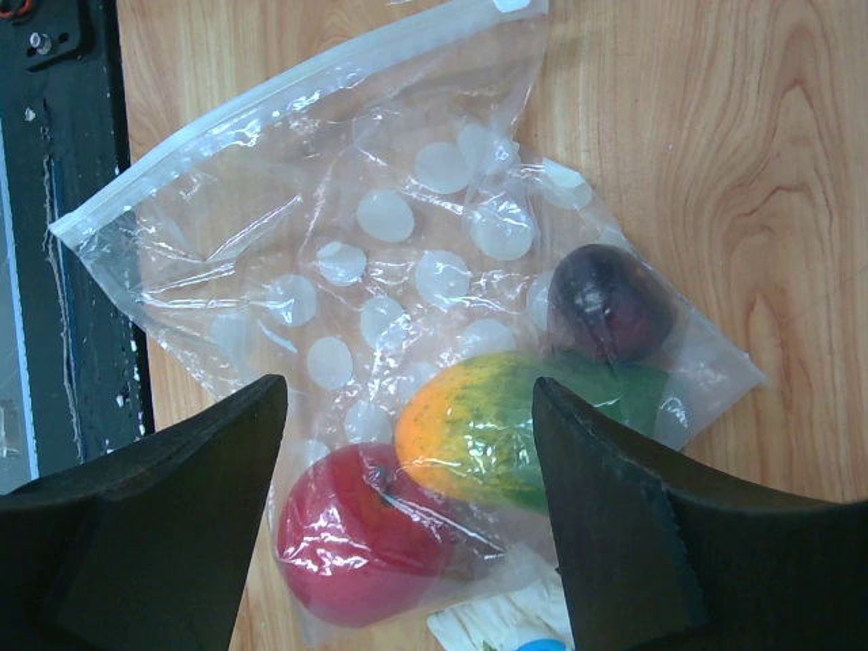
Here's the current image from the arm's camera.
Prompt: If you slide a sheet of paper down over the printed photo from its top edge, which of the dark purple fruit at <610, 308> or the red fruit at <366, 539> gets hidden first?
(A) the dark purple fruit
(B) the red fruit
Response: (A) the dark purple fruit

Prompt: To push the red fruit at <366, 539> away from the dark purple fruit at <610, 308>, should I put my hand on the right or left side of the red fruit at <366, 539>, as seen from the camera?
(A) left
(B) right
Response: (B) right

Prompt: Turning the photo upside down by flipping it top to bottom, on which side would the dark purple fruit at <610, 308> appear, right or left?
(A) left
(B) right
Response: (B) right

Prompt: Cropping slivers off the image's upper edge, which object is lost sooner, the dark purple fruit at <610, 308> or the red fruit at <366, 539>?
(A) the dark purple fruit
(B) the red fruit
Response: (A) the dark purple fruit

